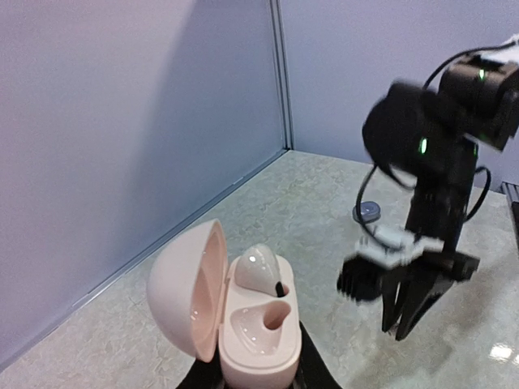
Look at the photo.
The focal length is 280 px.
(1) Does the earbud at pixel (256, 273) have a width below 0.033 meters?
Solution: yes
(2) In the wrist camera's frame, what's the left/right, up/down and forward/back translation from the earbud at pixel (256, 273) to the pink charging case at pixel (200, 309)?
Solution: 0.014 meters to the left, 0.006 meters down, 0.013 meters back
